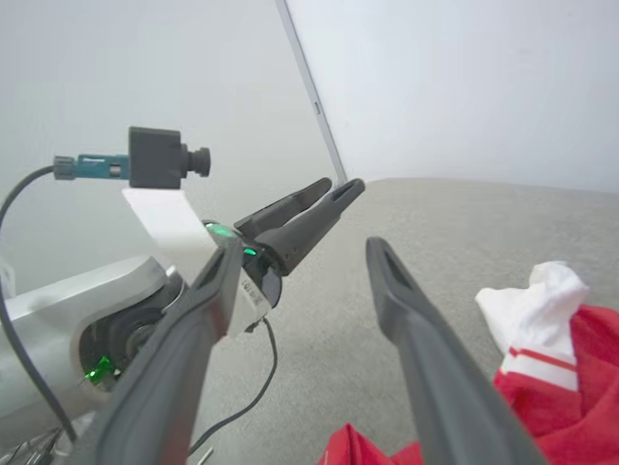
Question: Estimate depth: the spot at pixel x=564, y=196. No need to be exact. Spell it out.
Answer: Three hundred sixty-eight millimetres.

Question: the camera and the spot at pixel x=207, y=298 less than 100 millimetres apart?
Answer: Yes.

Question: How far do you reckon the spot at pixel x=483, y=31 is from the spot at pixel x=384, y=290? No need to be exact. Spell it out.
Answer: Six hundred forty-two millimetres.

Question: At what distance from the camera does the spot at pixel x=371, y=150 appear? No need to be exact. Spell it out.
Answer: Nine hundred thirty-two millimetres.

